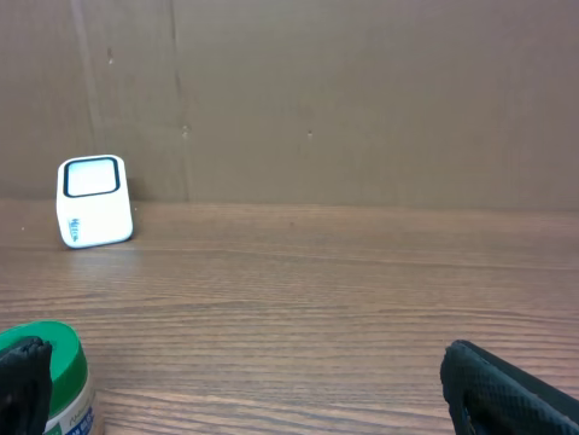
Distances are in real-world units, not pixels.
Going straight from the spot at pixel (533, 293) to the spot at pixel (168, 29) covers 55.7 centimetres.
Measured from the camera, the spot at pixel (168, 29) is 53.0 centimetres away.
The straight-line distance between the spot at pixel (76, 347) and the spot at pixel (19, 334) is 4.4 centimetres.
